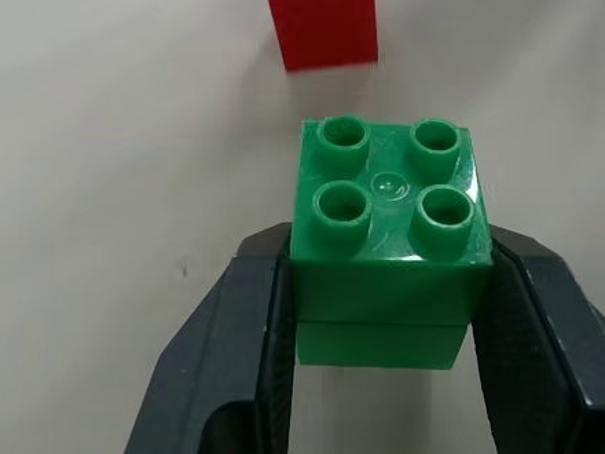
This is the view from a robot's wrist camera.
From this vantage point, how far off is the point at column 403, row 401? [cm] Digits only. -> 10.1
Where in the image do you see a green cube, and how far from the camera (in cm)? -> column 384, row 219, 8.2 cm
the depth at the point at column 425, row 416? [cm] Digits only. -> 9.9
